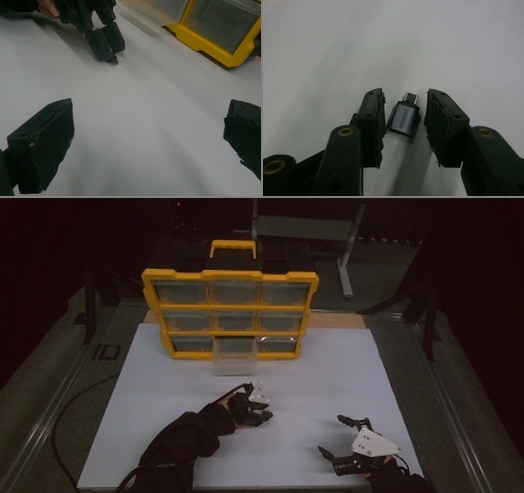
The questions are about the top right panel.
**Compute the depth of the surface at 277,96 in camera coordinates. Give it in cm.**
11.9 cm

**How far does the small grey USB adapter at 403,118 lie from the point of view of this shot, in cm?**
10.6 cm

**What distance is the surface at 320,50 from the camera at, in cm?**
13.3 cm

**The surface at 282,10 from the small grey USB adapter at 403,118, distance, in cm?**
14.2 cm

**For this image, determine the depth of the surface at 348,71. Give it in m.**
0.126 m

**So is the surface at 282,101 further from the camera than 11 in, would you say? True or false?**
False

